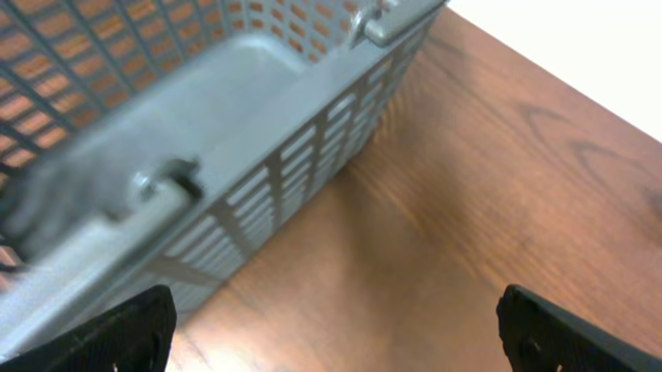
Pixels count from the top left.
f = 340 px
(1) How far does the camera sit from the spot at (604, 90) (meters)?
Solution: About 0.47 m
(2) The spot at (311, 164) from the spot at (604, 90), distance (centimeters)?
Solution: About 47 cm
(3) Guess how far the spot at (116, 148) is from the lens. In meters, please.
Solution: About 0.37 m
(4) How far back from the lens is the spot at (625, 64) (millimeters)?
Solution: About 427 mm
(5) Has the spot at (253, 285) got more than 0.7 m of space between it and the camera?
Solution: No
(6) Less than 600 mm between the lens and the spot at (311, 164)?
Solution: Yes
